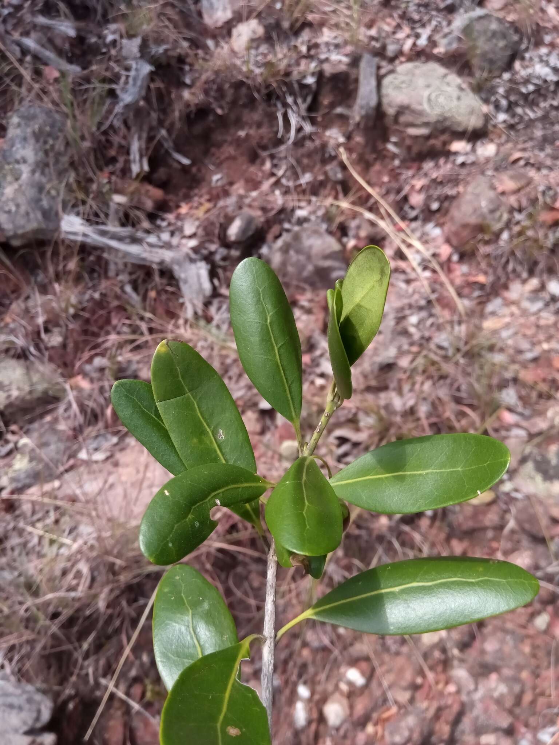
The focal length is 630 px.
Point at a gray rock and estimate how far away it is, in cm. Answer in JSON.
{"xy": [429, 100], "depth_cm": 115.0}
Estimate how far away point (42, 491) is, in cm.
93.0
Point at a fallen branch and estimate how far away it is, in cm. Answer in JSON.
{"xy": [144, 255], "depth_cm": 106.8}
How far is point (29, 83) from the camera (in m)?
1.16
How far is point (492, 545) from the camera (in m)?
0.85
